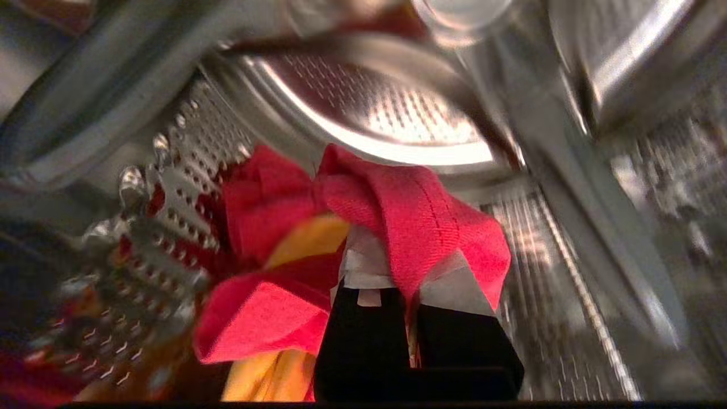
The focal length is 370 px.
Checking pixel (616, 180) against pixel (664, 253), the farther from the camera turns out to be pixel (616, 180).
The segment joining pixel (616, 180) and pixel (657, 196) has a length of 4.5 cm.
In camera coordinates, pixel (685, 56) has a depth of 40.6 cm.
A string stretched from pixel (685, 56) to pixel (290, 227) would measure 47.0 cm.
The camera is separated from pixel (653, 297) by 34.5 cm.
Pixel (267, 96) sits 45.0 cm from the camera.
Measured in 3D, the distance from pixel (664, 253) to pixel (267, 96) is 46.6 cm.
